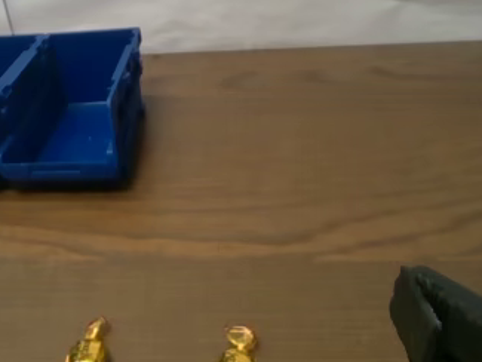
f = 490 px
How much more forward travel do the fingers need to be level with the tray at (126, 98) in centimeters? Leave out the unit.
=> 28.9
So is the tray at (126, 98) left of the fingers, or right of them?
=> left
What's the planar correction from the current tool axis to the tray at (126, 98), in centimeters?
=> 4.3 to the left, then 10.4 down
